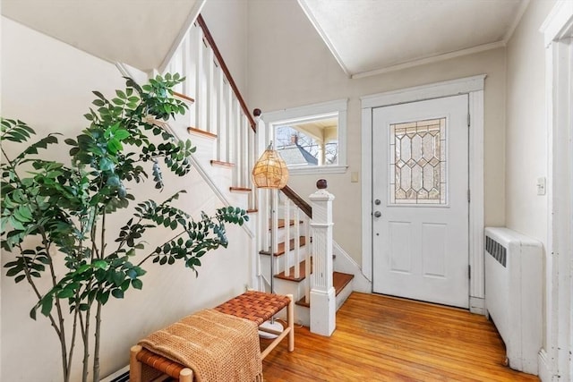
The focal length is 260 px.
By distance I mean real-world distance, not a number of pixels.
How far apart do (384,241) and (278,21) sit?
10.2 ft

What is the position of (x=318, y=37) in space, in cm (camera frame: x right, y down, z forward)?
(39, -189, 319)

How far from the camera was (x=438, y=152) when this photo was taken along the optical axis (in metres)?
2.60

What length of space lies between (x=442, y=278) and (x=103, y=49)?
3.20 meters

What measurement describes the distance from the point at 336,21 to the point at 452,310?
2772mm

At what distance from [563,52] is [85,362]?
2745 millimetres

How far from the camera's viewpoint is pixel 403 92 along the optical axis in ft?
8.89

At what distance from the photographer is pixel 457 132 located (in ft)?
8.21

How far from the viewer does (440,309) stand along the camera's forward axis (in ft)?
8.20

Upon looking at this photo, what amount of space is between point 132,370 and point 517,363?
2249mm

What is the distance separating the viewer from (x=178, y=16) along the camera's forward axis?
1429mm

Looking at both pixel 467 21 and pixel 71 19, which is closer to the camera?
pixel 71 19

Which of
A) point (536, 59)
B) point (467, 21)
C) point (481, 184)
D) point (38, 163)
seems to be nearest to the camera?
point (38, 163)

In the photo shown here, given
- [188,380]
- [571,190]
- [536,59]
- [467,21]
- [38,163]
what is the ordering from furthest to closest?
[467,21] → [536,59] → [571,190] → [188,380] → [38,163]

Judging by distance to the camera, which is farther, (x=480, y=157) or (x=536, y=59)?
(x=480, y=157)

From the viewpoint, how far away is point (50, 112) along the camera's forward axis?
47.4 inches

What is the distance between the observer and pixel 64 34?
1.22 metres

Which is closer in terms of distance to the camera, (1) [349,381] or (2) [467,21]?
(1) [349,381]

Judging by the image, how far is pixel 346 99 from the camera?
9.85 ft

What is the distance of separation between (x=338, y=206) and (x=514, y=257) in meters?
1.64

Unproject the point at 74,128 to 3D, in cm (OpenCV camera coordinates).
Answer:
(-105, -31, 129)

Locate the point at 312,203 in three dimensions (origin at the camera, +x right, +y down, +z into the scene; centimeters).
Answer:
(21, 10, 211)

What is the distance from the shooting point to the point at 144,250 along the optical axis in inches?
61.2
